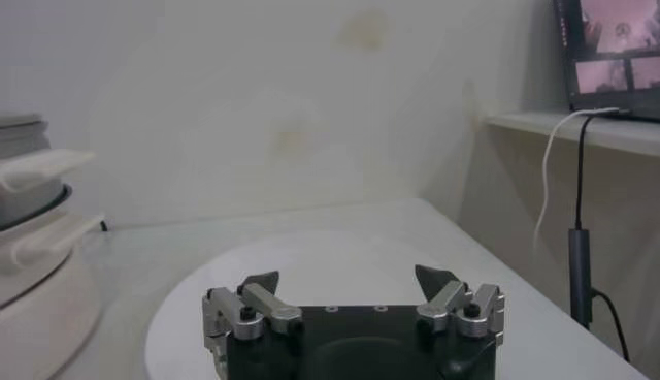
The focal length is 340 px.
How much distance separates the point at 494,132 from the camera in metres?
0.70

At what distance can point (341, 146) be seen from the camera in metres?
0.67

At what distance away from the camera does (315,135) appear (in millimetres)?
651

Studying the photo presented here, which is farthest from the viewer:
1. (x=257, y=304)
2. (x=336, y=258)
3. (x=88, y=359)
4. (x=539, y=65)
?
(x=539, y=65)

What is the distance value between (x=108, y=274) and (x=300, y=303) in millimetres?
305

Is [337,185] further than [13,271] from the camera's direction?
Yes

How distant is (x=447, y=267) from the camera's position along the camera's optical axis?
0.45 m

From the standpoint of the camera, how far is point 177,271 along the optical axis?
0.48m

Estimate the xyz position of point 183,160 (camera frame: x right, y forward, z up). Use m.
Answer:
(-0.278, 0.629, 0.066)

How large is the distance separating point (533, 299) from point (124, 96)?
68.1 centimetres

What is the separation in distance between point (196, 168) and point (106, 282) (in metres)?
0.25

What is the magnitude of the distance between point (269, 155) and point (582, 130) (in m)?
0.49

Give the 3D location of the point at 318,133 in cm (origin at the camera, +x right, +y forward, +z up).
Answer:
(-2.8, 65.1, 11.9)

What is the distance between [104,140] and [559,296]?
3.486 feet

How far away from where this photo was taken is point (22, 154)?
0.28 m

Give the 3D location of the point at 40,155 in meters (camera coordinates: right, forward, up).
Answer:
(-0.246, 0.284, 0.034)

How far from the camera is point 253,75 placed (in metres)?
0.60

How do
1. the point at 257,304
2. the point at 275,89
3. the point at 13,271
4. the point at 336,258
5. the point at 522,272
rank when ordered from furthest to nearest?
the point at 522,272
the point at 275,89
the point at 336,258
the point at 13,271
the point at 257,304

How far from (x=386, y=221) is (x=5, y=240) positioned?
491mm

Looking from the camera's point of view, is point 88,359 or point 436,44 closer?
point 88,359

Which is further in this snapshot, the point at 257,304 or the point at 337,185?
the point at 337,185

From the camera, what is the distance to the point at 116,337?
0.36m

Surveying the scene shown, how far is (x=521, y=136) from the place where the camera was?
0.71 metres
